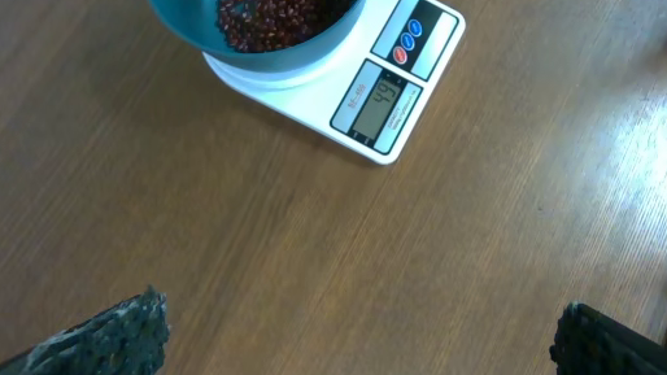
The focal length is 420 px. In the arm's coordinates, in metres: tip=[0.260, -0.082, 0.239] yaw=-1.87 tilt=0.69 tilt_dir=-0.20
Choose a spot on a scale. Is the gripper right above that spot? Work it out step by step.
Scale: pixel (357, 95)
Where the gripper would land: (391, 286)
Gap right in the image ≈ -0.027 m
Gap up in the image ≈ 0.155 m
Image right, in the arm's axes = (cos(yaw), sin(yaw)) = (cos(-1.87), sin(-1.87)) = (-0.295, -0.956)
Image up, in the arm's axes = (-sin(yaw), cos(yaw)) = (0.956, -0.295)
Move = gap right * image right + gap up * image up = -0.027 * (-0.295, -0.956) + 0.155 * (0.956, -0.295) = (0.156, -0.020) m
New position = tip + move = (0.260, -0.082) + (0.156, -0.020) = (0.416, -0.102) m
Distance to move = sqrt(0.156^2 + (-0.020)^2) = 0.157 m
Lined up (within 0.02 m)? 0.157 >= 0.02, so no
